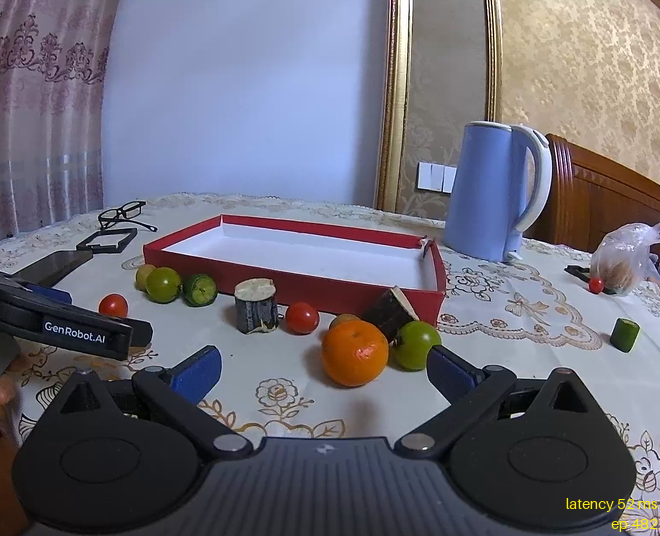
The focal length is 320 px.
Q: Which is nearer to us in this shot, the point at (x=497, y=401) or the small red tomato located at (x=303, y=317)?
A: point at (x=497, y=401)
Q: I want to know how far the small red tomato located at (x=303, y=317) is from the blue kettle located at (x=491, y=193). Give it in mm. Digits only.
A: 390
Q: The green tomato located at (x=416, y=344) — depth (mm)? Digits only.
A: 203
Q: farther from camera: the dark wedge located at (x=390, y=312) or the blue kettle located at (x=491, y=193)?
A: blue kettle
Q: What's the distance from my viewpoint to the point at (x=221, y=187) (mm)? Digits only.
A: 1149
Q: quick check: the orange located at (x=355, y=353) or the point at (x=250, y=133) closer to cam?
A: orange located at (x=355, y=353)
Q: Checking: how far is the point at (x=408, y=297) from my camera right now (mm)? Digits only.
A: 262
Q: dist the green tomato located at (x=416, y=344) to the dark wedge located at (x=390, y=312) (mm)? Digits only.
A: 32
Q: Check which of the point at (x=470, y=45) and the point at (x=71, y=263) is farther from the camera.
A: point at (x=470, y=45)
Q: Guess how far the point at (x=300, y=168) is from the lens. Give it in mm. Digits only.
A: 1114
